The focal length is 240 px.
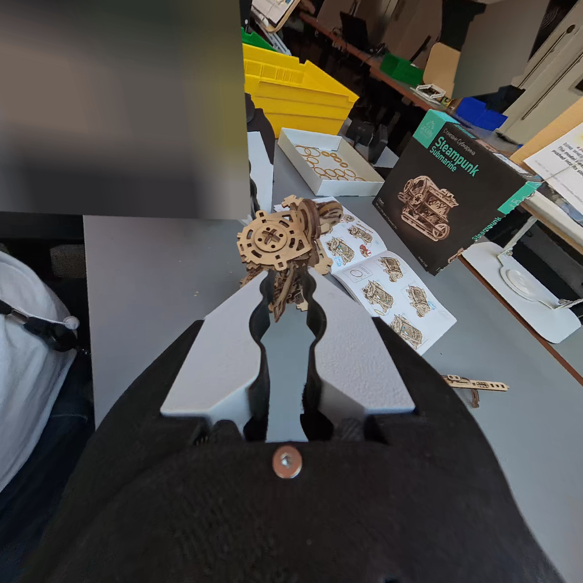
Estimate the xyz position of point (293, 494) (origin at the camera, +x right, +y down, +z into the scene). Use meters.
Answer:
(0.000, 0.038, 0.046)

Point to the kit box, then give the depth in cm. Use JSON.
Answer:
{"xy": [448, 195], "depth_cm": 36.9}

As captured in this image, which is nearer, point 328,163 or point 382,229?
point 382,229

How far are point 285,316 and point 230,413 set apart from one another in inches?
8.50

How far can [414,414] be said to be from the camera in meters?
0.063

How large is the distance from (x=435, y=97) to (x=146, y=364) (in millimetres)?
2462

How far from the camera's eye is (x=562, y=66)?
299.6cm

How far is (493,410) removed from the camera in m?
0.292

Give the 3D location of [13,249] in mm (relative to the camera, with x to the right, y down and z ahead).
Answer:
(-428, -65, 376)

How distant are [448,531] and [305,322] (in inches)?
9.59

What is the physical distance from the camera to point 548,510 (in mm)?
240

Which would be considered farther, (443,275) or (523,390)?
(443,275)

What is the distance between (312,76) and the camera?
649 millimetres

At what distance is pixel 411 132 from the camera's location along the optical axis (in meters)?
2.352

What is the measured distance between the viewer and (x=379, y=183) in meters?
0.503

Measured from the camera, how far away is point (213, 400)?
6.6cm

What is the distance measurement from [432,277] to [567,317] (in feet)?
0.982
